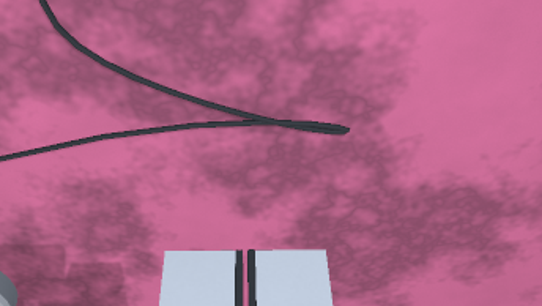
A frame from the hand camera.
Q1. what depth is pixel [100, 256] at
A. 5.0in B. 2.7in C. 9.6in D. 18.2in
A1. D. 18.2in

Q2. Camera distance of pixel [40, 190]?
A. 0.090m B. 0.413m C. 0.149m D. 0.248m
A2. B. 0.413m

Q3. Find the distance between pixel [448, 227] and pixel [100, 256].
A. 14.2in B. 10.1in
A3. B. 10.1in

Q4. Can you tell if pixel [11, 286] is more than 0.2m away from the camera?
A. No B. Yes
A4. B. Yes

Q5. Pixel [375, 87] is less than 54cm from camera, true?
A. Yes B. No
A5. A. Yes

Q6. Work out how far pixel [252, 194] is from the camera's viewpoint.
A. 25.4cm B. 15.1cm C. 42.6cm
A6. C. 42.6cm

